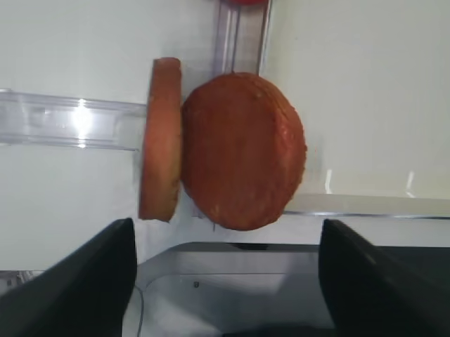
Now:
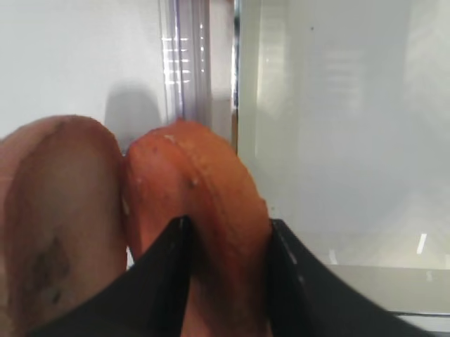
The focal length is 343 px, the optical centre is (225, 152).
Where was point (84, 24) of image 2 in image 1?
[163, 22]
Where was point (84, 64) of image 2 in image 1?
[157, 47]
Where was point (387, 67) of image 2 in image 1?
[337, 69]
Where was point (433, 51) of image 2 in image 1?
[359, 62]
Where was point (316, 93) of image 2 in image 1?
[299, 80]
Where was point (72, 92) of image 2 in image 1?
[145, 65]
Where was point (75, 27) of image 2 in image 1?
[157, 23]
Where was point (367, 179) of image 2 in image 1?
[324, 137]
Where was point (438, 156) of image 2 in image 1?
[362, 124]
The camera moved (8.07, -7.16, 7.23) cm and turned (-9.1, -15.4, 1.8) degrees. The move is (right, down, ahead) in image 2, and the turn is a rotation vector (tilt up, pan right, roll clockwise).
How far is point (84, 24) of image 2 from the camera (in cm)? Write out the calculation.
Same point in image 1: (163, 22)
Lens distortion: small
With the camera's turn undone = (163, 22) rotated by (9.1, 15.4, -1.8) degrees = (250, -42)
Parallax in x = 250 − 84 = 166 px
Pixels from centre = 250 − 225 = 25 px
Depth = (focal length × move right − pixels from centre × move ahead) / parallax = (343 × 8.07 − 25 × 7.23) / 166 = (2768.01 − 180.75) / 166 = 2587.26 / 166 = 15.6 cm
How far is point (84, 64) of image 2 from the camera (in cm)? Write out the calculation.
Same point in image 1: (157, 47)
Lens distortion: small
With the camera's turn undone = (157, 47) rotated by (9.1, 15.4, -1.8) degrees = (245, -13)
Parallax in x = 245 − 84 = 161 px
Pixels from centre = 245 − 225 = 20 px
Depth = (focal length × move right − pixels from centre × move ahead) / parallax = (343 × 8.07 − 20 × 7.23) / 161 = (2768.01 − 144.6) / 161 = 2623.41 / 161 = 16.3 cm
